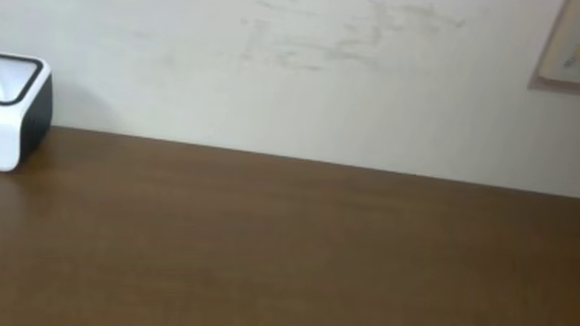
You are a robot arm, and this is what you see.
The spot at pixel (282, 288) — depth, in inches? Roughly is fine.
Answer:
approx. 16 in
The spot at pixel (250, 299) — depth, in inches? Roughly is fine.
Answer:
approx. 15 in
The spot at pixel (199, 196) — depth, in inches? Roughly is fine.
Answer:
approx. 20 in
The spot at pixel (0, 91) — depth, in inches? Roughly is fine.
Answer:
approx. 19 in
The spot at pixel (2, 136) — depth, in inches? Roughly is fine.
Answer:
approx. 18 in
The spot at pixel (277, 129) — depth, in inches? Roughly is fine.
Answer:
approx. 25 in
